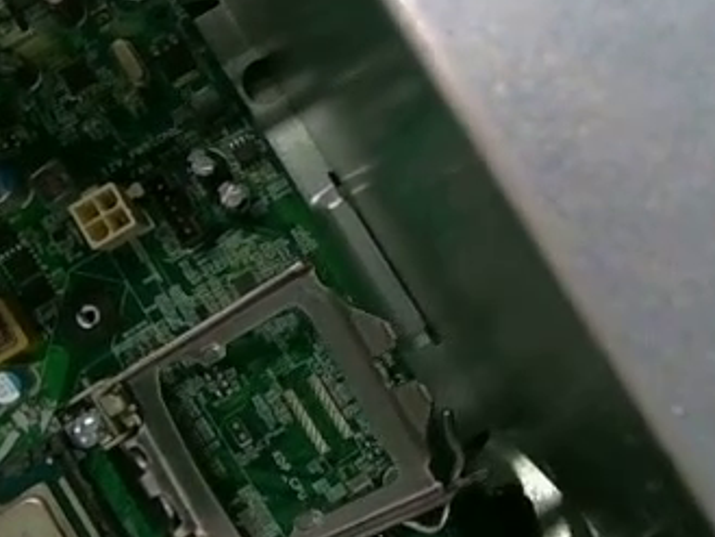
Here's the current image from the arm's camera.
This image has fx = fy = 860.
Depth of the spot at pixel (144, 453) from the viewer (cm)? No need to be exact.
18 cm
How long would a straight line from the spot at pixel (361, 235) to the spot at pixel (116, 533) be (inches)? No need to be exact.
3 in
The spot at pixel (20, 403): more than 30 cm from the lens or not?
nope
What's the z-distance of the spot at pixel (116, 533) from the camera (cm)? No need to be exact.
18 cm
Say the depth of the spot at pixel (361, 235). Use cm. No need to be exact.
19 cm
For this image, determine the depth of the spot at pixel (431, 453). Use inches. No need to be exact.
7 in
